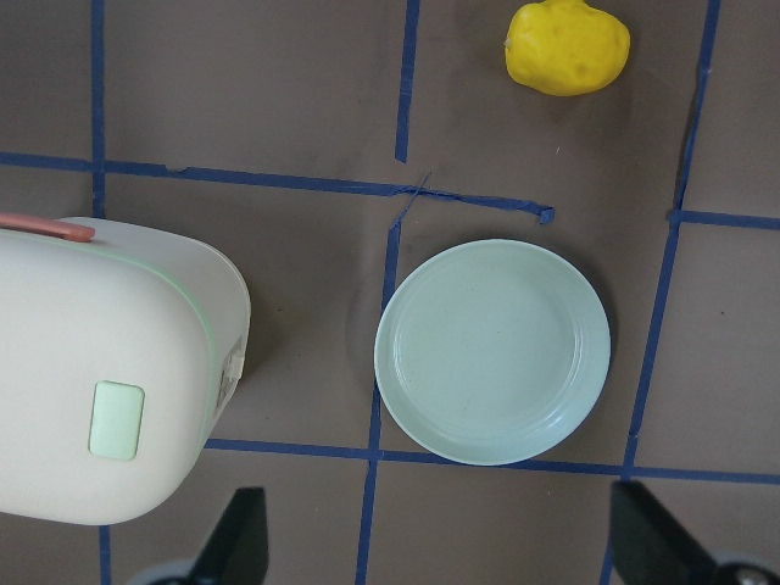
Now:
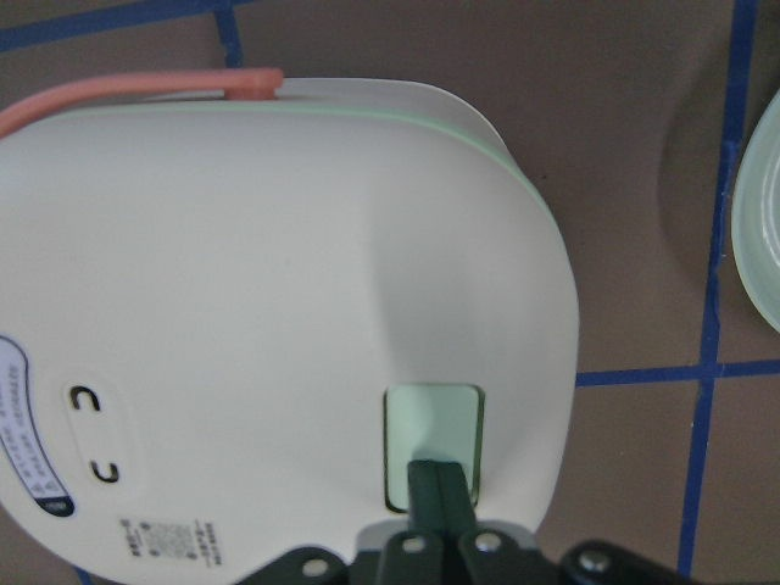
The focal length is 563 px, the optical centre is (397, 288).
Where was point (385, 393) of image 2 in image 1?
[96, 384]
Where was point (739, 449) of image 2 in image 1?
[394, 517]
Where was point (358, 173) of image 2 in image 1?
[105, 285]
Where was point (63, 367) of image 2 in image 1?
out of view
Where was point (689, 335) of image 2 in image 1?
[362, 428]
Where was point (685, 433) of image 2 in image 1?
[359, 500]
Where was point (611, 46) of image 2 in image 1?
[322, 244]
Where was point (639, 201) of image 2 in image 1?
[334, 335]
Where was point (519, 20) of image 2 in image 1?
[272, 219]
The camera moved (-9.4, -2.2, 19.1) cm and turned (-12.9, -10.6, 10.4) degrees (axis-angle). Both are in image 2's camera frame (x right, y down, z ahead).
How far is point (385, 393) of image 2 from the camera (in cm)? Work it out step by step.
In image 1: (96, 384)
Lens distortion: small
With the camera's turn undone = (96, 384) rotated by (12.9, 10.6, -10.4) degrees = (232, 293)
Disparity in x = 232 - 385 = -153 px
Pixels from centre = 232 - 397 = -165 px
Depth = (focal length × move right - pixels from centre × move ahead) / disparity = (563 × (-9.4) - (-165) × 19.1) / (-153) = (-5292.2 - (-3151.5)) / (-153) = -2140.7 / (-153) = 14.0 cm
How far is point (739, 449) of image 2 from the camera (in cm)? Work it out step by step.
In image 1: (394, 517)
Lens distortion: small
With the camera's turn undone = (394, 517) rotated by (12.9, 10.6, -10.4) degrees = (525, 371)
Disparity in x = 525 - 739 = -214 px
Pixels from centre = 525 - 397 = 128 px
Depth = (focal length × move right - pixels from centre × move ahead) / disparity = (563 × (-9.4) - 128 × 19.1) / (-214) = (-5292.2 - 2444.8) / (-214) = -7737 / (-214) = 36.2 cm
